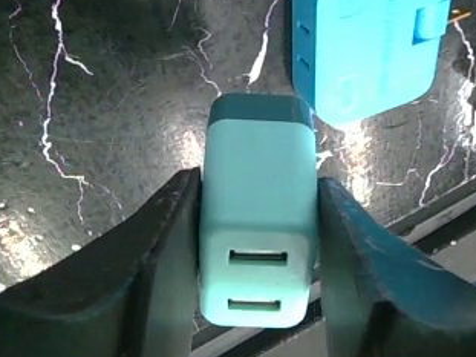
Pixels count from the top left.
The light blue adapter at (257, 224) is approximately 25 millimeters in width.
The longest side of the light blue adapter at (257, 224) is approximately 56 millimeters.
